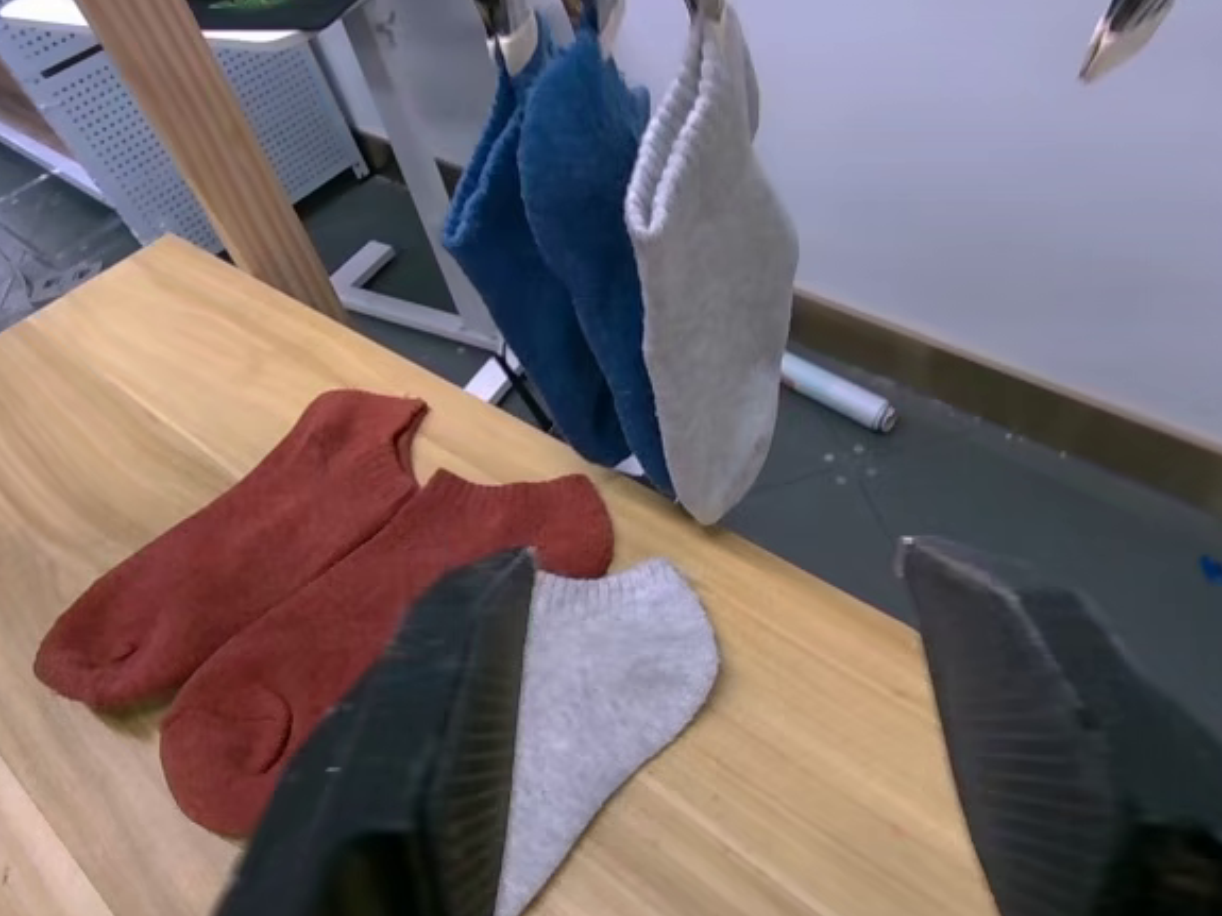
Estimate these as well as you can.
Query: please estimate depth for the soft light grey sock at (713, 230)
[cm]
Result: Roughly 24.9 centimetres.
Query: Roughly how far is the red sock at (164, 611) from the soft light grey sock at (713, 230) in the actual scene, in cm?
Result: Best guess: 27.2 centimetres.
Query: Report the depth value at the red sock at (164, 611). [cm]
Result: Close to 34.2 centimetres.
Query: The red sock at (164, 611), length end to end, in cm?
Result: I'd put the red sock at (164, 611) at 19.1 centimetres.
